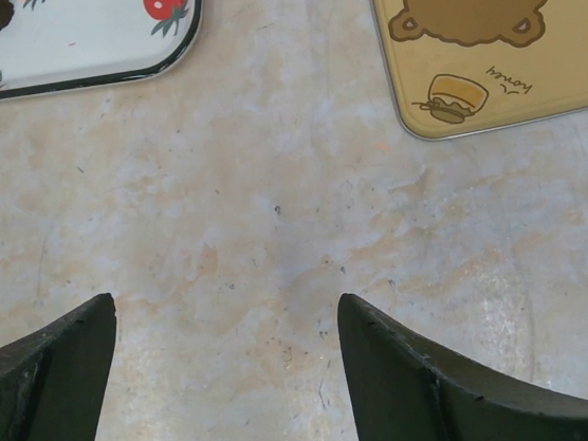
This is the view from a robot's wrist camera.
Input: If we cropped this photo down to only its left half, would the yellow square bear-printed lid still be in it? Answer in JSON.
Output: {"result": "no"}
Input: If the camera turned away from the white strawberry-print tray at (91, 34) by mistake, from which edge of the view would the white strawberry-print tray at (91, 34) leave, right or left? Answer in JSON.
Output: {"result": "left"}
